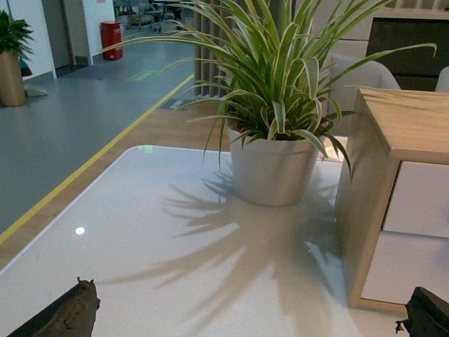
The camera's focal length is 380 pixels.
how much left or right till im lined up with the drawer at pixel (428, 193)
Answer in inches. Format: JSON Count right as positive.
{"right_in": 7.7}
How far must the end effector move forward until its tips are level with the drawer at pixel (428, 193) (inches)? Format: JSON
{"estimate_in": 9.7}
